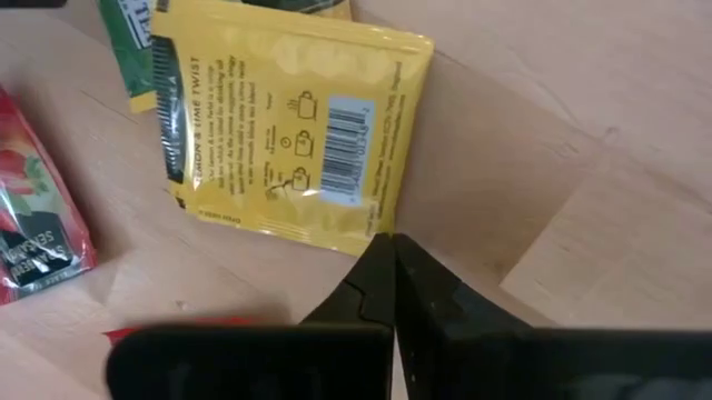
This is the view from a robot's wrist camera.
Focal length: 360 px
the yellow sachet at pixel <287, 87> offset left or right of the jaws = 0.028 metres left.
the red sachet at pixel <48, 255> offset left or right of the jaws = 0.126 metres left.
Wrist-cam up/down from the gripper axis toward the yellow sachet at pixel <287, 87> = Up.
forward TCP travel left to the red sachet at pixel <48, 255> = 0.023 metres.
